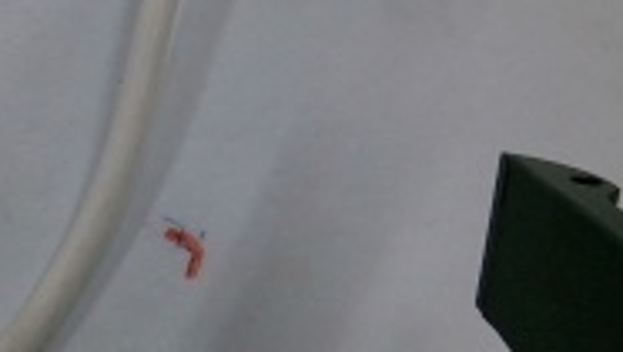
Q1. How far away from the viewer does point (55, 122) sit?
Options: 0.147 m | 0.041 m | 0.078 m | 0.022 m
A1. 0.147 m

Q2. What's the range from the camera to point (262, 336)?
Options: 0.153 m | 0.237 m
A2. 0.153 m

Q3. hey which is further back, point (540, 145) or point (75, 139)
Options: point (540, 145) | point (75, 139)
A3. point (540, 145)

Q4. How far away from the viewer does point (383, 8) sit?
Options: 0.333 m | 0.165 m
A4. 0.165 m

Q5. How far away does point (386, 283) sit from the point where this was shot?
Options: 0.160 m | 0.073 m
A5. 0.160 m

